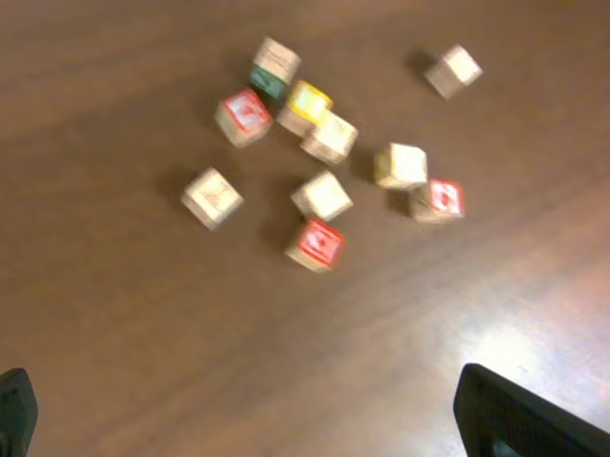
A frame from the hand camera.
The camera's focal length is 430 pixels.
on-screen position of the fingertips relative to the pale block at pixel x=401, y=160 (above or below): below
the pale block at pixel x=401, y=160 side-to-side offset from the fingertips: right: 0.135 meters
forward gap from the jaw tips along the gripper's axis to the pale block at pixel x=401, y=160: 0.301 meters
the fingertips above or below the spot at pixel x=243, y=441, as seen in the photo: above
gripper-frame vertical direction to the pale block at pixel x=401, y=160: down
